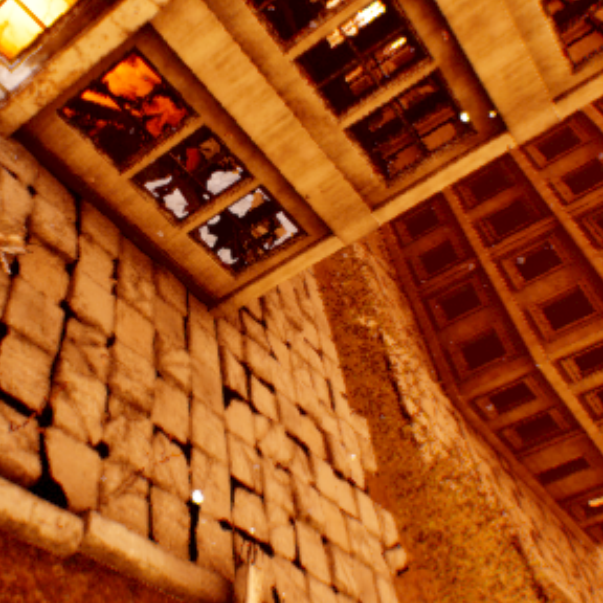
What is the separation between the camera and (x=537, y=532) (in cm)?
2564

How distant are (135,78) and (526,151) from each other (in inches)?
829

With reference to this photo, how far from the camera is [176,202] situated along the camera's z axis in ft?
38.5

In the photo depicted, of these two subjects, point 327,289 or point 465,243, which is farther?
point 465,243

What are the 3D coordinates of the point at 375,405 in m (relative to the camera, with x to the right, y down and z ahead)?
(1.78, 2.57, 17.74)

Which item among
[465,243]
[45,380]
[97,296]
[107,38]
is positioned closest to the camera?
[45,380]

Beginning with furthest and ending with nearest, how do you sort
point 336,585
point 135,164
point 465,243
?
point 465,243, point 336,585, point 135,164

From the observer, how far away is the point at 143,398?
28.4 feet

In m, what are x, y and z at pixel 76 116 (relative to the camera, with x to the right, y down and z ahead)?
(-3.65, -3.01, 10.24)

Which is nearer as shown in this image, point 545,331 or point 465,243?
point 545,331

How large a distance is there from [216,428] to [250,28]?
5.71m

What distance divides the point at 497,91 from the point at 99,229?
6.11m

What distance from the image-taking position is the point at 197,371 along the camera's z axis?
1042cm

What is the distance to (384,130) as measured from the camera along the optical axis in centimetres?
1199

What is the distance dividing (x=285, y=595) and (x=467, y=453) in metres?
14.2

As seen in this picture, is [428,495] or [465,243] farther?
[465,243]

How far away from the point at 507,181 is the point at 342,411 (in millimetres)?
17235

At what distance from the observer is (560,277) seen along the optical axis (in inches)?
988

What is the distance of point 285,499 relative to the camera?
1094 centimetres

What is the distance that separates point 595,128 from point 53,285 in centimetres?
2514

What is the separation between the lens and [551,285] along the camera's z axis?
25.1m

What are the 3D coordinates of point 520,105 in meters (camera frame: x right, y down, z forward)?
(3.08, -2.85, 9.90)

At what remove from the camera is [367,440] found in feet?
51.5
